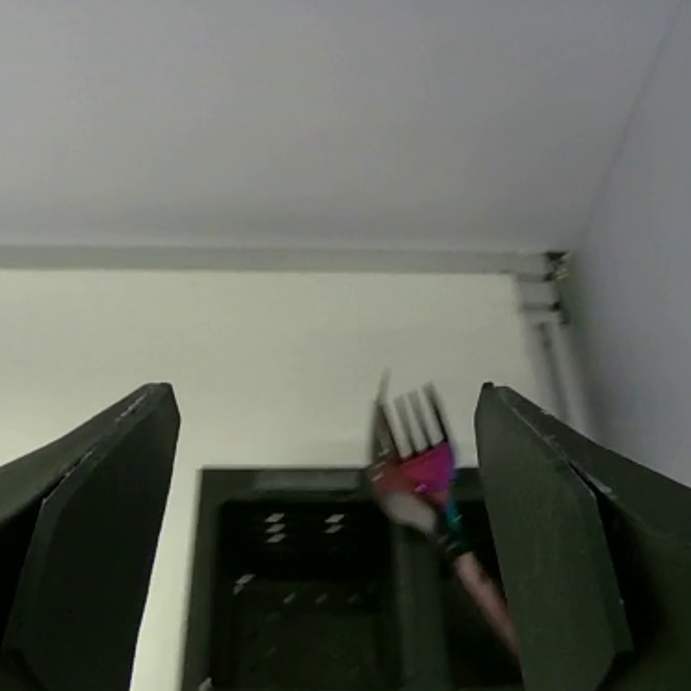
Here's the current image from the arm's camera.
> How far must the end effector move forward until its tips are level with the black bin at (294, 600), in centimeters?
5.2 centimeters
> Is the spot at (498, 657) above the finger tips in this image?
no
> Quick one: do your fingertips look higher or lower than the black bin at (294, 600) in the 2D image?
higher
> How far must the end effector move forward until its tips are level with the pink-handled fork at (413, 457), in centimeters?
6.6 centimeters
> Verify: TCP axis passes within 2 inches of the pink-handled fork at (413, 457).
no
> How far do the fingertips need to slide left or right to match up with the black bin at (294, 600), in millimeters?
left 15 millimeters
